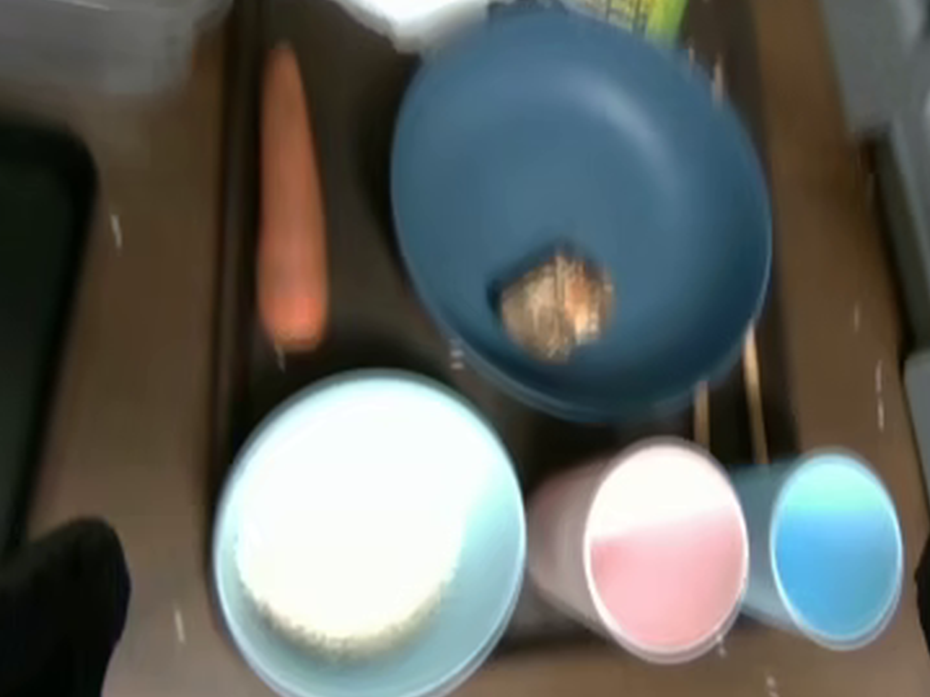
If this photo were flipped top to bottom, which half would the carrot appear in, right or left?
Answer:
Left
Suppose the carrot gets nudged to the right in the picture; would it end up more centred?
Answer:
Yes
